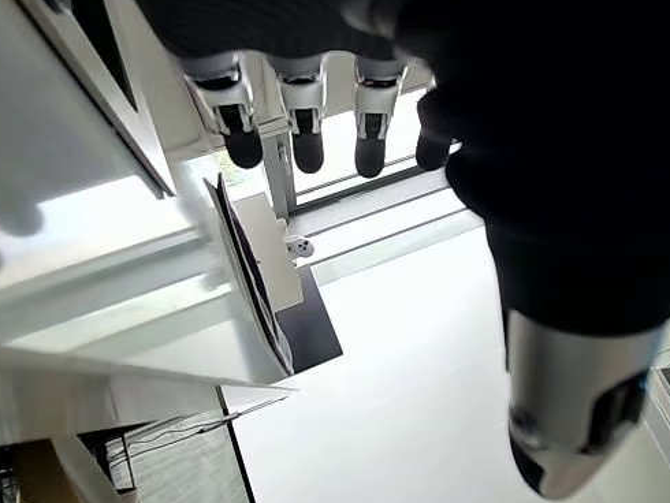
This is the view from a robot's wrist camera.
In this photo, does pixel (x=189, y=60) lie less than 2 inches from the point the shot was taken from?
Nope

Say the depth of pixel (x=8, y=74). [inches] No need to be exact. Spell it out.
Four inches

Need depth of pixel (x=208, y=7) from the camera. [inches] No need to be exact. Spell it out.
Three inches

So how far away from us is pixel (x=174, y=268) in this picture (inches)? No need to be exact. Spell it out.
Seven inches

